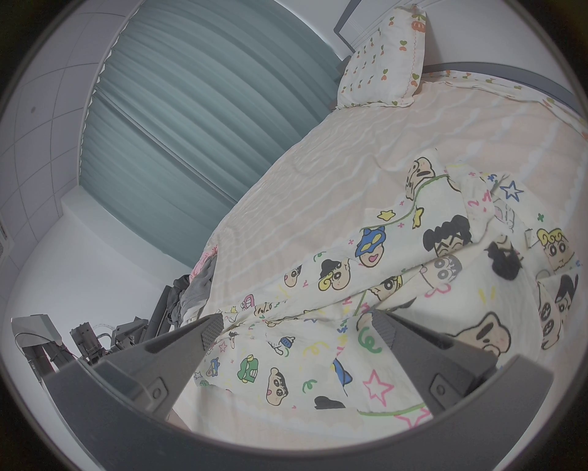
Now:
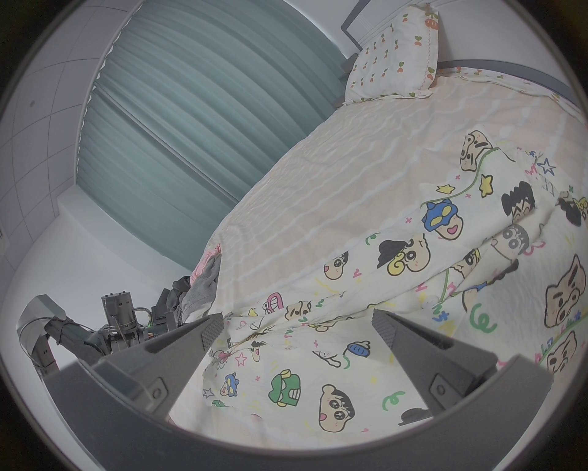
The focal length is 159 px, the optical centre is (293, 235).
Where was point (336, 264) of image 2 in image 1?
[292, 275]
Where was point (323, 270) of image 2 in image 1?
[284, 279]
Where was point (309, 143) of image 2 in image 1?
[300, 149]
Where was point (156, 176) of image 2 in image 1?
[157, 177]
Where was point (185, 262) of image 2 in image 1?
[187, 260]
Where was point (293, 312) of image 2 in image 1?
[259, 310]
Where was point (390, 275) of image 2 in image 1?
[319, 290]
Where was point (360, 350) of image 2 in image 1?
[287, 343]
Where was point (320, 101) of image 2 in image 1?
[315, 103]
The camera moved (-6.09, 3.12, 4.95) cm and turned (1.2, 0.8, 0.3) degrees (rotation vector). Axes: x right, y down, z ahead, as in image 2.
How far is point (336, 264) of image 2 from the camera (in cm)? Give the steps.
Match in image 1: (292, 275)
Lens distortion: small
With the camera's turn undone = (292, 275) rotated by (-1.2, -0.8, -0.3) degrees = (290, 279)
Disparity in x = 290 - 336 = -46 px
Pixels from centre = 290 - 293 = -3 px
Depth = (focal length · move right - pixels from centre · move ahead) / disparity = (159 · (-6.09) - (-3) · 4.95) / (-46) = (-968.31 - (-14.85)) / (-46) = -953.46 / (-46) = 20.7 cm
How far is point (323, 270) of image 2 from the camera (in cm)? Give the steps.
Match in image 1: (284, 279)
Lens distortion: small
With the camera's turn undone = (284, 279) rotated by (-1.2, -0.8, -0.3) degrees = (282, 283)
Disparity in x = 282 - 323 = -41 px
Pixels from centre = 282 - 293 = -11 px
Depth = (focal length · move right - pixels from centre · move ahead) / disparity = (159 · (-6.09) - (-11) · 4.95) / (-41) = (-968.31 - (-54.45)) / (-41) = -913.86 / (-41) = 22.3 cm
